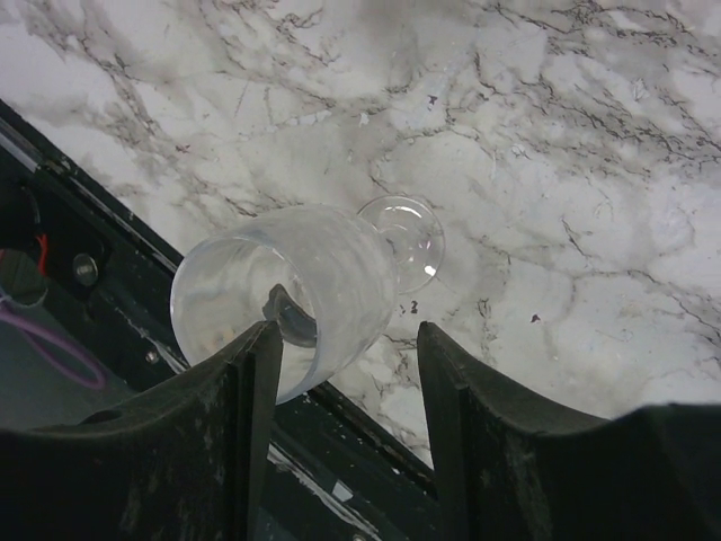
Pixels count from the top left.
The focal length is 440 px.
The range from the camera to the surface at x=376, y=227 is 304 millimetres.
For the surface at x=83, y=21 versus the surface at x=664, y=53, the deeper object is the surface at x=83, y=21.
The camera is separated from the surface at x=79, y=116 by 377 millimetres.
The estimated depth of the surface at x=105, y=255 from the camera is 393 millimetres.
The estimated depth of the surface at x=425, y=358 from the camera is 125 millimetres.
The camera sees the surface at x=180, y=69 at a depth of 334 millimetres.
